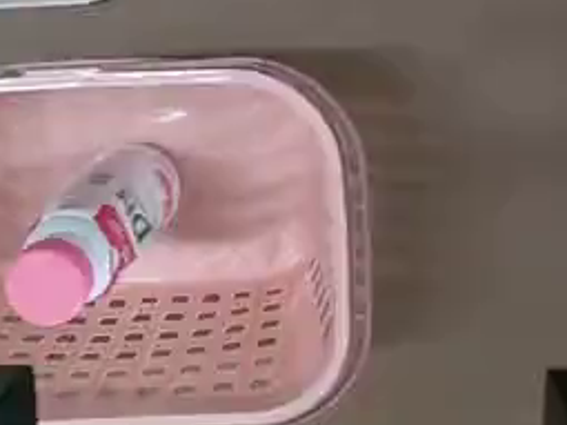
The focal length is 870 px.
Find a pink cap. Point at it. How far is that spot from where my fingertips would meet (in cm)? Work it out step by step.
Where the fingertips would meet: at (296, 381), depth ≈ 15.6 cm
Pink cap: at (50, 279), depth ≈ 41.5 cm
Forward = object depth - fingertip depth = 41.5 - 15.6 = 25.9 cm
Right of the fingertips ≈ -13.3 cm
Down from the fingertips ≈ 3.5 cm
Straight-line distance = √(forward² + right² + down²) = √(25.9² + (-13.3)² + 3.5²) = 29.3 cm
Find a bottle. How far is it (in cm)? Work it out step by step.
Pixel: (94, 232)
Edges: (57, 200), (123, 266)
Apparent size = √((123 - 57)² + (266 - 200)²) = 93 px
True size ≈ 5.1 cm
Depth = focal length · true size / apparent size = 870 · 5.1 / 93 = 47.7 cm
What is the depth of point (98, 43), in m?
0.60
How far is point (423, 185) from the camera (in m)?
0.62
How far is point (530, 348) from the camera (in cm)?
63.5
